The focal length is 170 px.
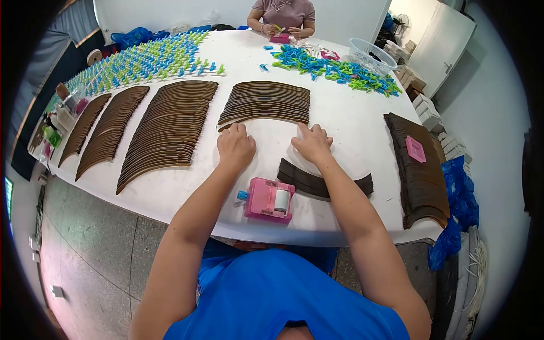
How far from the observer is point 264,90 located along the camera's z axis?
59.3cm

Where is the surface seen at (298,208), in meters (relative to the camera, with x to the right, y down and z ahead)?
(0.073, 0.096, 0.448)

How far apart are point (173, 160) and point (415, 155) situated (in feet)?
2.782

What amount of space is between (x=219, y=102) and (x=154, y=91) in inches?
13.14

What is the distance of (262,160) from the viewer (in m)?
0.497

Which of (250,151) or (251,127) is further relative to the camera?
(251,127)

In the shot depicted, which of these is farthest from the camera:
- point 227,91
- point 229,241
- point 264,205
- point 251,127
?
point 229,241

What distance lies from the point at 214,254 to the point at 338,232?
43.7 centimetres

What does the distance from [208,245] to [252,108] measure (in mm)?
542

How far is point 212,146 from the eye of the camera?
49.5 cm

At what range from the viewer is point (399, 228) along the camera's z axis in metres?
0.434

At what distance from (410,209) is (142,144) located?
0.922 meters

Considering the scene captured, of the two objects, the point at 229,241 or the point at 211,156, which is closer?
the point at 211,156

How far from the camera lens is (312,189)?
461 mm

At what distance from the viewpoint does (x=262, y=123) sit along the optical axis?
0.546 metres

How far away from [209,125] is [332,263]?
65.2 centimetres

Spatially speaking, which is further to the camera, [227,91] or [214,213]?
[227,91]

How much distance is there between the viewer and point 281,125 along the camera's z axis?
0.551m

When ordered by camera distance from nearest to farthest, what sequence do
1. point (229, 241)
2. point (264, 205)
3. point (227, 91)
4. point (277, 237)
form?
1. point (264, 205)
2. point (277, 237)
3. point (227, 91)
4. point (229, 241)

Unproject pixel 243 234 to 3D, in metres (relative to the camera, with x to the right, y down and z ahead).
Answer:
(-0.078, 0.174, 0.459)

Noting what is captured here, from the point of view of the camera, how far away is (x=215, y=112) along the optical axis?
54.3 cm

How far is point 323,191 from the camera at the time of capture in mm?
465

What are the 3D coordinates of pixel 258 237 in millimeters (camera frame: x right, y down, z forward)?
(-36, 183, 462)
